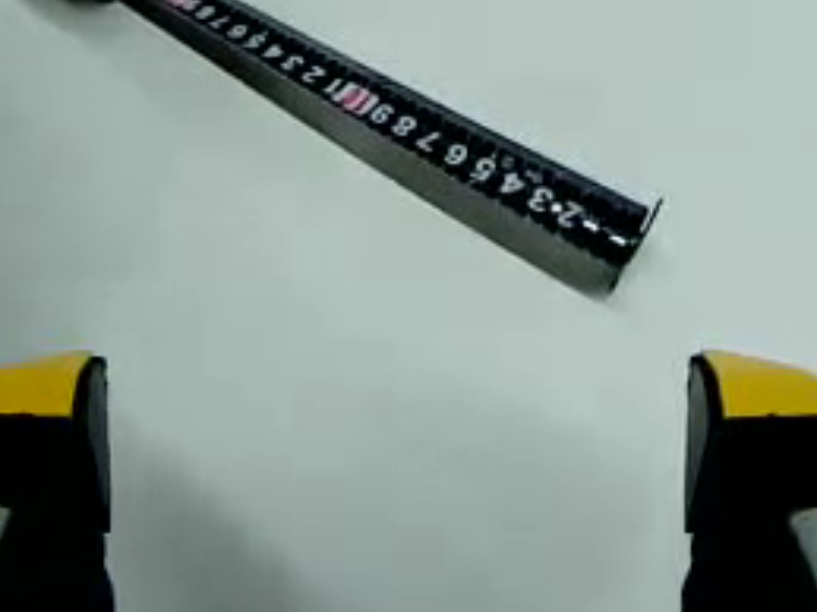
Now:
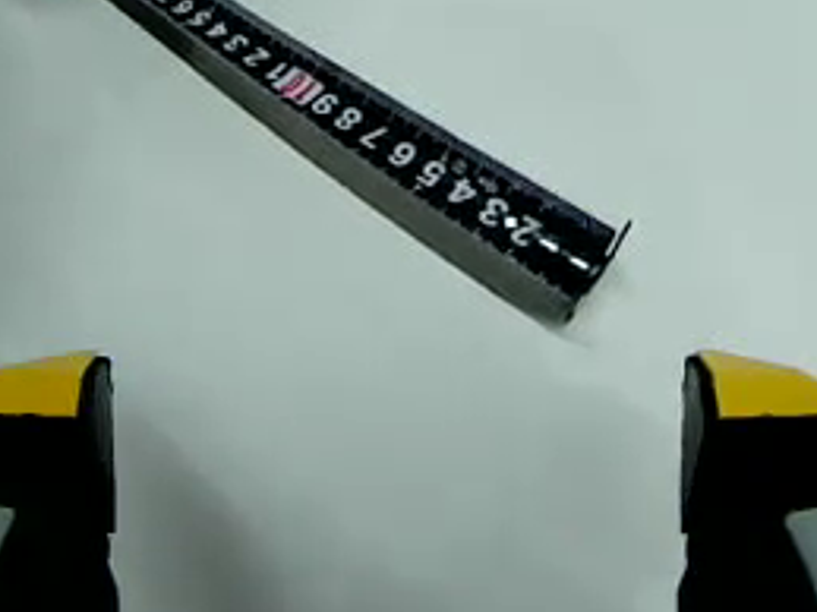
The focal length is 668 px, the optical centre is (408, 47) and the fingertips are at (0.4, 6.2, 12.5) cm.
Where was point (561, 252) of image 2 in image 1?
[602, 231]
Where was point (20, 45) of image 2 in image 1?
[68, 73]
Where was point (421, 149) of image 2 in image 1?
[472, 149]
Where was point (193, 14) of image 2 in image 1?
[248, 37]
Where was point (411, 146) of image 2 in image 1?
[463, 147]
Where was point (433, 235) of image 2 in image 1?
[489, 224]
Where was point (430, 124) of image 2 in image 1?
[478, 126]
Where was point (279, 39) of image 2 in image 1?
[333, 57]
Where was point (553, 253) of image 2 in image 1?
[595, 233]
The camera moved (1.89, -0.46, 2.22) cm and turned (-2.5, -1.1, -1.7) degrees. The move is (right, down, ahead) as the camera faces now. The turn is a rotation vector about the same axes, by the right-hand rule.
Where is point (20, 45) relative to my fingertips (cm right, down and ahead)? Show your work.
Same point in image 1: (68, 73)
Lens distortion: too large to triangulate
Estimated depth ≈ 23.9 cm
Right of the camera ≈ -15.7 cm
Down from the camera ≈ -0.1 cm
Offset = (right, down, depth) - fingertips = (-15.7, -0.1, 23.9) - (0.4, 6.2, 12.5) = (-16.1, -6.3, 11.4) cm
Between the fingers? no
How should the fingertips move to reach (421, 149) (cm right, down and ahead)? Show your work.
Same point in image 1: (472, 149)
Lens distortion: small
With the camera's turn undone = (472, 149) rotated by (2.5, 1.1, 1.7) degrees = (482, 122)
Disparity in x = 482 - 421 = 61 px
Pixels from centre = 482 - 408 = 74 px
Depth = (focal length × move right - pixels from centre × move ahead) / disparity = (668 × 1.89 - 74 × 2.22) / 61 = (1262.52 - 164.28) / 61 = 1098.24 / 61 = 18.0 cm
Right of the camera = (x - centre x) × depth / focal length = (421 - 408) × 18.0 / 668 = 0.4 cm
Down from the camera = (y - centre y) × depth / focal length = (149 - 47) × 18.0 / 668 = 2.7 cm
Offset = (right, down, depth) - fingertips = (0.4, 2.7, 18.0) - (0.4, 6.2, 12.5) = (0.0, -3.5, 5.5) cm
Between the fingers? no
